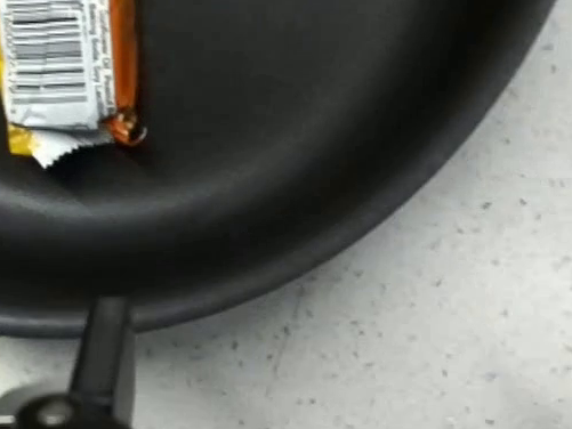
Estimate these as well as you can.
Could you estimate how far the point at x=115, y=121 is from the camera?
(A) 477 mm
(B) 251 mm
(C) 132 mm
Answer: B
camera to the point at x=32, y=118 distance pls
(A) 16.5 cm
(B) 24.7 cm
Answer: B
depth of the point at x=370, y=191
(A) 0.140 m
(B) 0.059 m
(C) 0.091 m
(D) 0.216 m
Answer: D
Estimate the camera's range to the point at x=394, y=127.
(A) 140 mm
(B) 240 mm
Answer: B
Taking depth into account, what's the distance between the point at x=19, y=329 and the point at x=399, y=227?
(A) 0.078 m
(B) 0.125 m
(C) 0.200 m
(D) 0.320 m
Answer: B
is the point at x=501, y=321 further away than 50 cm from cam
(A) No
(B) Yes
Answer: A
